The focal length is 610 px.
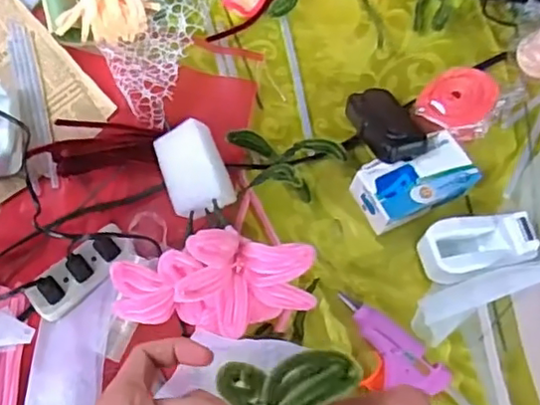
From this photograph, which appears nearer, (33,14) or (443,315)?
(443,315)

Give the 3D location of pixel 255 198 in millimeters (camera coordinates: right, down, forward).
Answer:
(-19, -3, 651)

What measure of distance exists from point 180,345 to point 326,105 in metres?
0.441

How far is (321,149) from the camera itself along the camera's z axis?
2.198ft

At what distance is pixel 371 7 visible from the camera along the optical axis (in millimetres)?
760

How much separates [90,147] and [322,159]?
0.247 m

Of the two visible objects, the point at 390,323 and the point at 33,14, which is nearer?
the point at 390,323

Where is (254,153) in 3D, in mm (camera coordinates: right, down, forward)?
(-20, -51, 668)

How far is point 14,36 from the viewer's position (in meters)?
0.670

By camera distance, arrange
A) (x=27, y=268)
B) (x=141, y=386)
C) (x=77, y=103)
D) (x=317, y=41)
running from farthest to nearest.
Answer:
(x=317, y=41), (x=77, y=103), (x=27, y=268), (x=141, y=386)

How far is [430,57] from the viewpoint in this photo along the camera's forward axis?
0.734 m

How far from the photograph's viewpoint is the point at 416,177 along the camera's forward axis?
0.640 m

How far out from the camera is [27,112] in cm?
63.9

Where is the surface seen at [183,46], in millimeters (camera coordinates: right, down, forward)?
(-100, -174, 689)

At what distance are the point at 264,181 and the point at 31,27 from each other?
1.053 ft

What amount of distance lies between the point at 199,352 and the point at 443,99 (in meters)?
0.447

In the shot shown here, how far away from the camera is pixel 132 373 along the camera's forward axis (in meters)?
0.307

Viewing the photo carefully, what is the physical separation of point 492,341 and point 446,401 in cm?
6.9

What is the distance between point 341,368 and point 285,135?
43.0 cm

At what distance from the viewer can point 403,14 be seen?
0.752 meters

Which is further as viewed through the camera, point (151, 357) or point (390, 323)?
point (390, 323)

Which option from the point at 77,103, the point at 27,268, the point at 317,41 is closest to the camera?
the point at 27,268

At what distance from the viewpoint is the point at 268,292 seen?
51.9 centimetres
